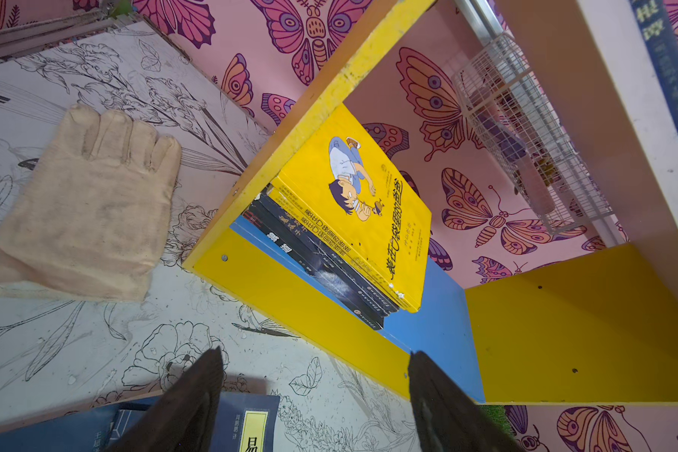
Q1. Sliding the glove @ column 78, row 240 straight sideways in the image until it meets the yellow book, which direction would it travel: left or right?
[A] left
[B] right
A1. [B]

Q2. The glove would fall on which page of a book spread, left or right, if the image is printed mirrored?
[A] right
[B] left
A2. [A]

